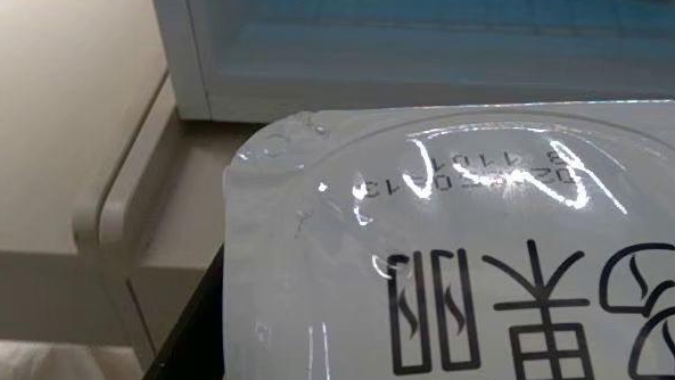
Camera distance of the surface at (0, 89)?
57.7 cm.
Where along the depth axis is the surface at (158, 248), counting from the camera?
44.2 cm.
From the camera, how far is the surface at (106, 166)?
45.9 cm.
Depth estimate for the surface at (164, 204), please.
46.8 cm.
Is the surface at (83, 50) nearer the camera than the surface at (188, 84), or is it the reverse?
The surface at (188, 84).
